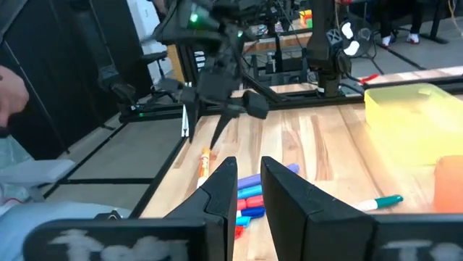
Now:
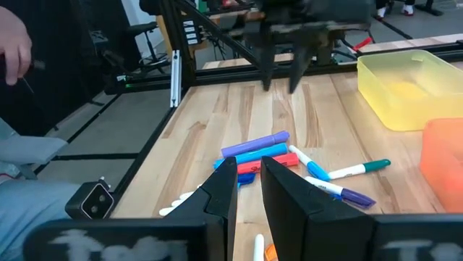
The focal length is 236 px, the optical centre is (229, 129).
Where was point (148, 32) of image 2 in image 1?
[160, 60]
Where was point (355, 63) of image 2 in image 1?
[362, 95]
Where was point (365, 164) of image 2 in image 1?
[377, 199]
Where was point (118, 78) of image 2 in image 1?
[132, 107]
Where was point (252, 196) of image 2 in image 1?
[262, 231]
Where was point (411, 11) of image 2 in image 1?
[417, 40]
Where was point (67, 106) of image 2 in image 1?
[80, 130]
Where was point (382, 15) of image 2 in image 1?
[387, 43]
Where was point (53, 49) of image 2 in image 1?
[71, 76]
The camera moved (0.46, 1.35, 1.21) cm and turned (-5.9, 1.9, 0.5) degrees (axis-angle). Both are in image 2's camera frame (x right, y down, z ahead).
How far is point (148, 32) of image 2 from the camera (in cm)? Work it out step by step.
Same point in image 1: (160, 60)
Lens distortion: small
Corrected for the turn = (160, 60) rotated by (5.9, -1.9, -0.5) degrees = (148, 32)
Disparity in x = 148 - 148 = 0 px, too small to triangulate
Depth by eye ≈ 340.6 cm
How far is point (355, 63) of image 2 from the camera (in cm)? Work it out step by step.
Same point in image 1: (362, 95)
Lens distortion: small
Corrected for the turn = (362, 95) rotated by (5.9, -1.9, -0.5) degrees = (354, 69)
Disparity in y = 69 - 63 = 6 px, too small to triangulate
Depth by eye ≈ 57.4 cm
